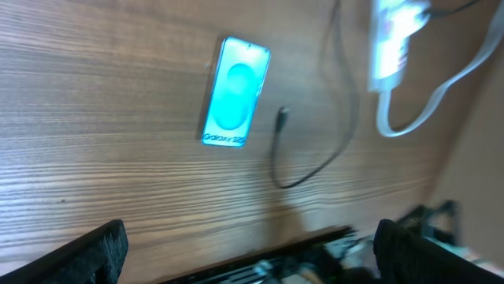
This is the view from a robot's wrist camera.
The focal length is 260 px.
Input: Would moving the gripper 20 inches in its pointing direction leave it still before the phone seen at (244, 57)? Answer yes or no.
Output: no
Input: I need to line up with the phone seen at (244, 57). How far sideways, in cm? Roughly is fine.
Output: I'd say 1 centimeter to the left.
